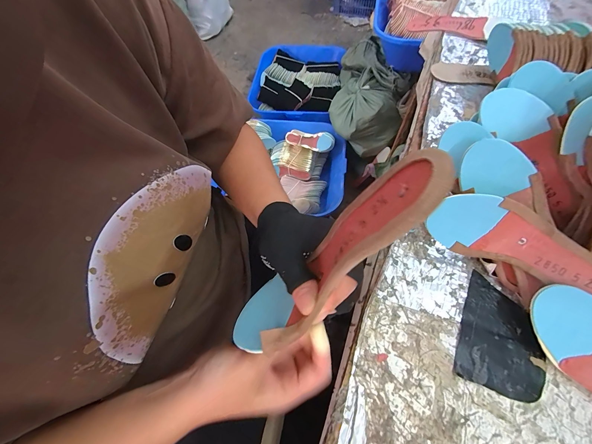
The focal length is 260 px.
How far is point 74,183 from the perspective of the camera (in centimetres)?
18.6

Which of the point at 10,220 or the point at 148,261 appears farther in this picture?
the point at 148,261

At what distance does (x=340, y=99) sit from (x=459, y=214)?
102.0 centimetres

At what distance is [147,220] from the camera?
0.225 m

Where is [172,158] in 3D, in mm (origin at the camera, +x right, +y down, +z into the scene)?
(-111, -57, 233)

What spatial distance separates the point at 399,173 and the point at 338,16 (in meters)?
2.723

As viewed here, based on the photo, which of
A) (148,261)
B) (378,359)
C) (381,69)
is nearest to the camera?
(148,261)

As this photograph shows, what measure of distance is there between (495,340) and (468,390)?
60 millimetres

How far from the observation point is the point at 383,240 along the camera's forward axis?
4.80 inches

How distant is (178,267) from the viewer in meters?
0.261

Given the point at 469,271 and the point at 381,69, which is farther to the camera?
the point at 381,69

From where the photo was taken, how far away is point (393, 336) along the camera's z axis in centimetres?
27.3

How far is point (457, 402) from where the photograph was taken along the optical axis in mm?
243

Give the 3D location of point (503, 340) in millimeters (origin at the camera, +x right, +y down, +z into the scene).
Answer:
(214, 122, 267)

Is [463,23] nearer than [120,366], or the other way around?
[120,366]

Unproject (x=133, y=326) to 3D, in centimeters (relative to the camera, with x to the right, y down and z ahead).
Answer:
(-14.7, 9.5, 23.4)

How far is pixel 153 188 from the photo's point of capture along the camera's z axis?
22.4 centimetres

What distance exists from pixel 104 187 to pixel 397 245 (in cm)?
30.6

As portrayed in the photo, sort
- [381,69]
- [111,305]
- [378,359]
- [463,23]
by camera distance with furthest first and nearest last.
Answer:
[381,69] > [463,23] > [378,359] > [111,305]

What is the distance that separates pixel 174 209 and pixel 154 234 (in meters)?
0.028

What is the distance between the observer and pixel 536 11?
57.9cm

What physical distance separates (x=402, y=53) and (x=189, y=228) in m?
1.072

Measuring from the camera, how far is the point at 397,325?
10.93 inches
